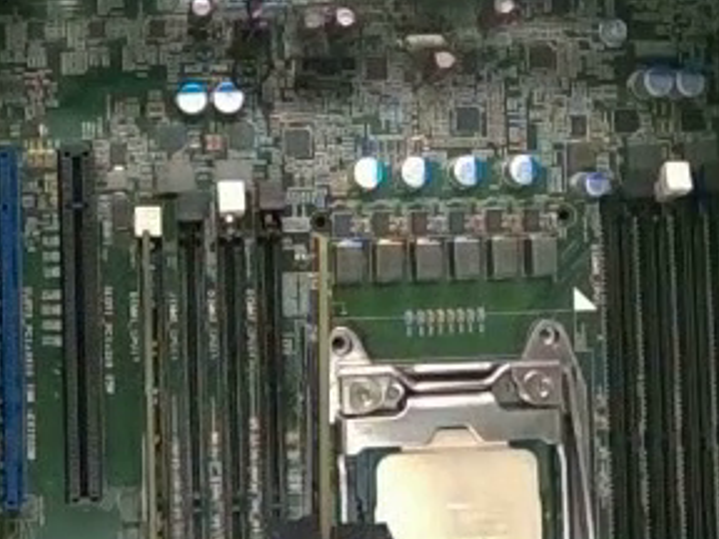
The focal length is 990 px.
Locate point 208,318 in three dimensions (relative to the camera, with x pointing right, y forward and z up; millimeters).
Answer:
(-40, 257, -12)

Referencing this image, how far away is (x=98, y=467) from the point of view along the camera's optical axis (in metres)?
0.254

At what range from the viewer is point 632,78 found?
0.904ft

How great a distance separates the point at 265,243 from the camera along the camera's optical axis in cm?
25.7

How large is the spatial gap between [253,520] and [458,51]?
0.135 meters

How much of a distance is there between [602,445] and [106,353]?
0.135 meters

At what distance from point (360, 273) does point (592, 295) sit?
0.214 feet

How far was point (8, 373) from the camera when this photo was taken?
9.57 inches

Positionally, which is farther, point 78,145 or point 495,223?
point 495,223

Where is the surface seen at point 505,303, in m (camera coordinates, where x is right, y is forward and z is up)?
(0.038, 0.272, -0.009)

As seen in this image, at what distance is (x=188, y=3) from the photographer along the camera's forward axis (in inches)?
10.05

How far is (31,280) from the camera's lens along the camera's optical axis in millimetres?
252

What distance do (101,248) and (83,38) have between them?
5.5 centimetres

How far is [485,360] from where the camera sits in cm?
27.0

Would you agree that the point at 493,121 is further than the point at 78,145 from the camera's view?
Yes

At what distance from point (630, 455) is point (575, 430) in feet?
0.057

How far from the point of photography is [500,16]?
267 mm

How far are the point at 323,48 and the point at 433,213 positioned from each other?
5.3 centimetres

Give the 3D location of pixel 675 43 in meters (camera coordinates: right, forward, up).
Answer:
(0.087, 0.278, 0.063)

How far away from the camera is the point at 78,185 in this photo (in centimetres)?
24.6
